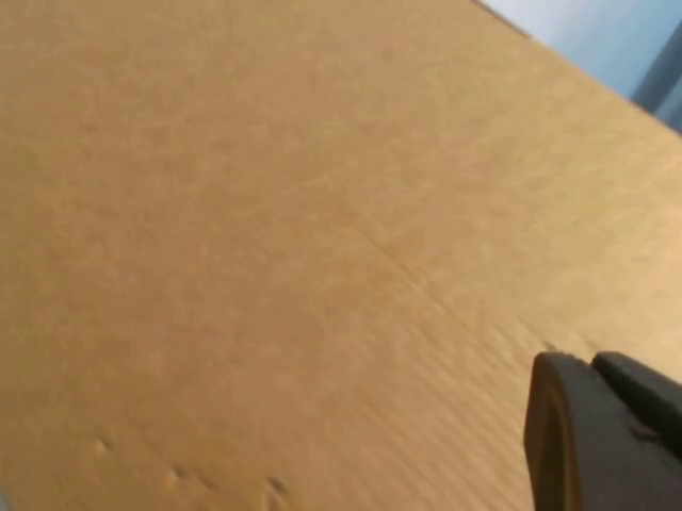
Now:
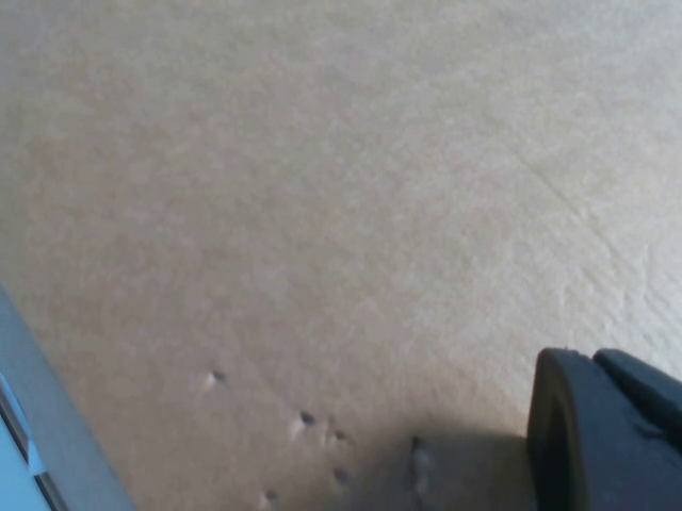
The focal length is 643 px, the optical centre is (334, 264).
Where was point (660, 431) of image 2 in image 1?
on the gripper
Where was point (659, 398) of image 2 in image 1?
on the gripper
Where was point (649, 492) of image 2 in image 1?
on the gripper
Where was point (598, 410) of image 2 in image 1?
on the gripper
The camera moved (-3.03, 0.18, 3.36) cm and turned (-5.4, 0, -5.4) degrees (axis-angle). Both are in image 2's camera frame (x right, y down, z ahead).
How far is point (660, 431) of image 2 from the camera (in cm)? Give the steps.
In image 1: it moves with the camera, so can't triangulate
Depth ~ 8.8 cm
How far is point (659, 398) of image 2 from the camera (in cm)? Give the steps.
In image 1: it moves with the camera, so can't triangulate
Depth ~ 9.6 cm
